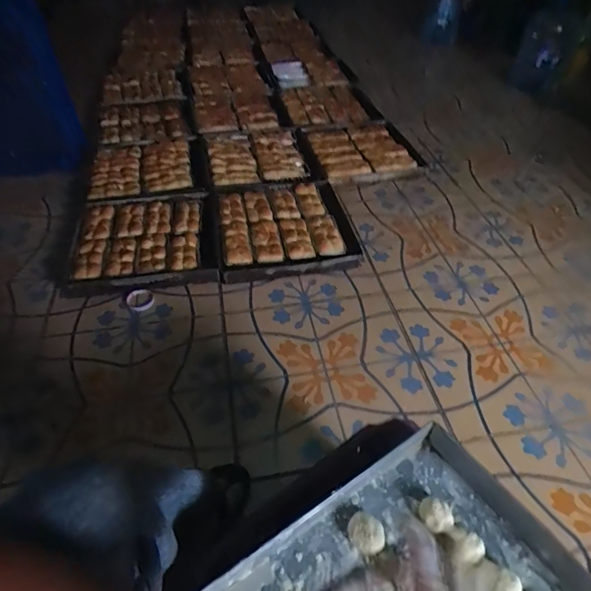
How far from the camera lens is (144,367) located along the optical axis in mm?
1156

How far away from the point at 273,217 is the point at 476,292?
0.710 meters

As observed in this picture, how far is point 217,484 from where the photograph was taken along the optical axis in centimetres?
90.4

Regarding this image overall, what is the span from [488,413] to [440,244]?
2.133 feet

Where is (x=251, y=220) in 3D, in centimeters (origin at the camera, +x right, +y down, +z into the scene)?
(-15.3, -25.9, 150.2)

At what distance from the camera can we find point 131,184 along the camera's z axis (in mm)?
1701

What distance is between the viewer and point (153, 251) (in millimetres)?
1428

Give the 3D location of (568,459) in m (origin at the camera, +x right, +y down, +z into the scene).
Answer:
(0.614, 0.368, 0.976)

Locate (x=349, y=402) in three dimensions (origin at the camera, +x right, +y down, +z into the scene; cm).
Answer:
(13.3, 26.3, 107.2)

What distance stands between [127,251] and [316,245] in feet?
2.014

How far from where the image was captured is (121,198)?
1.647 m

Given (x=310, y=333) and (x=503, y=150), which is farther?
(x=503, y=150)

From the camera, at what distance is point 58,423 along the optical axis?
111.1cm

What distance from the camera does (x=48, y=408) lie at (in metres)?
1.117

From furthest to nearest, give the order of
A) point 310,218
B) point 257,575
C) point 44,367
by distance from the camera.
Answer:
point 310,218 > point 44,367 > point 257,575

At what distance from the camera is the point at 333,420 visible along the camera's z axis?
1.038 m

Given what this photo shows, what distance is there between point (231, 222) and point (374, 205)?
581 mm

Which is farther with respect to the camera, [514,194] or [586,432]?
[514,194]

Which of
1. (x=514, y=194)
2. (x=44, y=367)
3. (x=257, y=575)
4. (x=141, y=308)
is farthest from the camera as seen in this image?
(x=514, y=194)

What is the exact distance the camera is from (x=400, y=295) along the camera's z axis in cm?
134.3

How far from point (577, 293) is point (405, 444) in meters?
1.085

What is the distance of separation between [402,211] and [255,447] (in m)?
1.070

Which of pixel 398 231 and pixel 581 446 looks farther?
pixel 398 231
